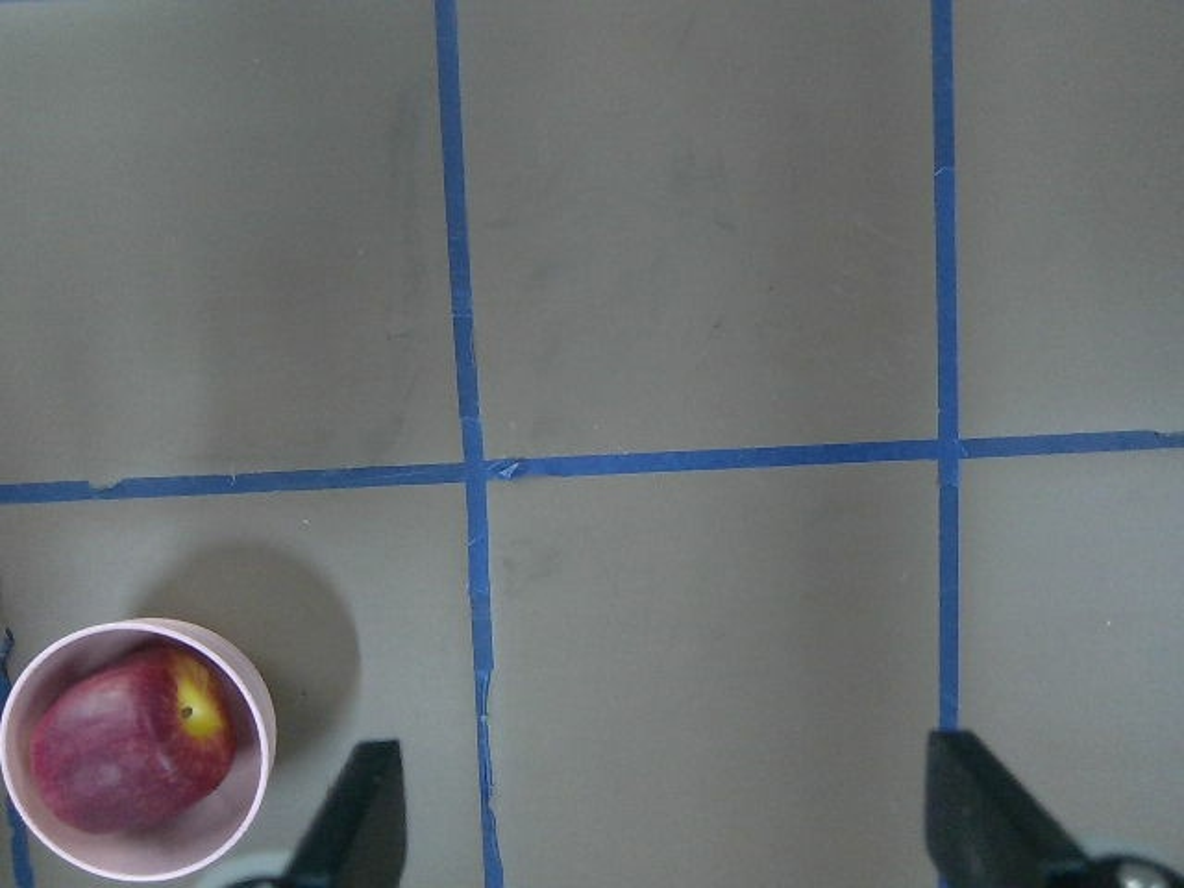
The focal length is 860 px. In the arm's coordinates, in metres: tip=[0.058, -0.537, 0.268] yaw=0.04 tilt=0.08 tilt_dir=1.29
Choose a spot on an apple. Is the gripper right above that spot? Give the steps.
Apple: pixel (134, 744)
Spot straight below the gripper: (612, 547)
Offset right in the picture ~ -0.208 m
Offset up in the picture ~ -0.069 m
Picture right, in the arm's axes = (cos(yaw), sin(yaw)) = (cos(0.04), sin(0.04)) = (0.999, 0.040)
Picture up, in the arm's axes = (-sin(yaw), cos(yaw)) = (-0.040, 0.999)
Move = offset right * picture right + offset up * picture up = -0.208 * (0.999, 0.040) + (-0.069) * (-0.040, 0.999) = (-0.205, -0.077) m
New position = tip + move = (0.058, -0.537) + (-0.205, -0.077) = (-0.147, -0.614) m
Distance to move = sqrt((-0.205)**2 + (-0.077)**2) = 0.219 m
Lined up (within 0.02 m)? 0.219 >= 0.02, so no
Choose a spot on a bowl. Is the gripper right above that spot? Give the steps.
Bowl: pixel (187, 842)
Spot straight below the gripper: (612, 547)
Offset right in the picture ~ -0.200 m
Offset up in the picture ~ -0.125 m
Picture right, in the arm's axes = (cos(yaw), sin(yaw)) = (cos(0.04), sin(0.04)) = (0.999, 0.040)
Picture up, in the arm's axes = (-sin(yaw), cos(yaw)) = (-0.040, 0.999)
Move = offset right * picture right + offset up * picture up = -0.200 * (0.999, 0.040) + (-0.125) * (-0.040, 0.999) = (-0.195, -0.133) m
New position = tip + move = (0.058, -0.537) + (-0.195, -0.133) = (-0.137, -0.670) m
Distance to move = sqrt((-0.195)**2 + (-0.133)**2) = 0.236 m
Lined up (within 0.02 m)? 0.236 >= 0.02, so no
